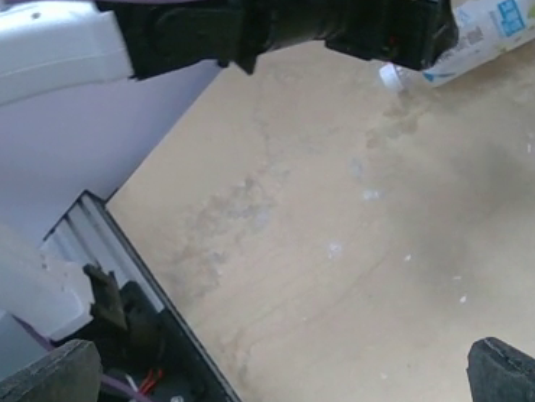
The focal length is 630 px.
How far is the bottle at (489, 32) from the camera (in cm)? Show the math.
Physical size ≈ 5.7 cm
Endpoints: (471, 1), (502, 53)
Size in pixels = √((502 - 471)² + (53 - 1)²) = 61 px
Depth = focal length · physical size / size in pixels = 630 · 5.7 / 61 = 58.9 cm
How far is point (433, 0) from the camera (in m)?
0.449
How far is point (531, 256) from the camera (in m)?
0.550
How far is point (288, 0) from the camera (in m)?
0.401
